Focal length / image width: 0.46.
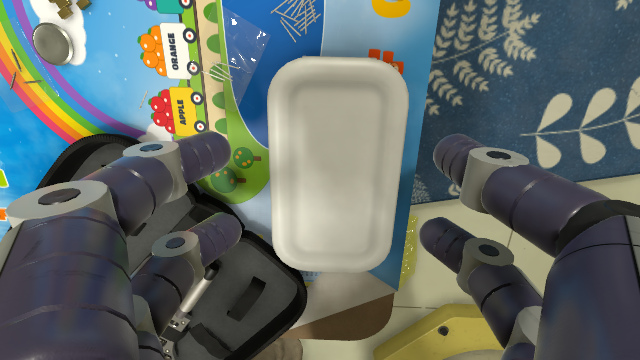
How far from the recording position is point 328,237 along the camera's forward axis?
25.0cm

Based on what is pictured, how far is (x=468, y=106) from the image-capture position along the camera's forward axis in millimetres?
493

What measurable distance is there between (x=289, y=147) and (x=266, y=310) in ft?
0.578

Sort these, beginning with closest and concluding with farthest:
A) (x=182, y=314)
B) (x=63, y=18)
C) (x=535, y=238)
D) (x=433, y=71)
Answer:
1. (x=535, y=238)
2. (x=63, y=18)
3. (x=182, y=314)
4. (x=433, y=71)

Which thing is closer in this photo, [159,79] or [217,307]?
[159,79]

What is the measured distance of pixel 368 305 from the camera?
304 mm

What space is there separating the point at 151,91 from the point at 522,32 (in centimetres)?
50.6

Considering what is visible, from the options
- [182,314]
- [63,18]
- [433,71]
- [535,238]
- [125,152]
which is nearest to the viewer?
[535,238]

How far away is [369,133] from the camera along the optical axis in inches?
8.60

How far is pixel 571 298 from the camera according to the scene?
0.070 m

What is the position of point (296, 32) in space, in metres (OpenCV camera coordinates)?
(-0.017, -0.105, 0.217)

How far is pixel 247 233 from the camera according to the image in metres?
0.265

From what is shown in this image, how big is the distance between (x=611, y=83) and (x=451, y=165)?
0.512m

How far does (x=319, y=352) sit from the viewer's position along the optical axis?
82.3 centimetres

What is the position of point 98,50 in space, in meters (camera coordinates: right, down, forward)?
(-0.164, -0.096, 0.225)

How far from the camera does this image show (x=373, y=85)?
0.207 meters

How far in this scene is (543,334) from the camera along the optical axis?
6.9cm

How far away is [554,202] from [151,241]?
29.6 cm

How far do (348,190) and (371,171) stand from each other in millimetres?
23

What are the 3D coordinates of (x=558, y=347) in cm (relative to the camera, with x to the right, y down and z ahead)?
(4.8, 3.4, 6.1)

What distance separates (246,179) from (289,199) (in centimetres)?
4.7

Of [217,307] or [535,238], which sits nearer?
[535,238]

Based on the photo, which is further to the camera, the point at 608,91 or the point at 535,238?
the point at 608,91
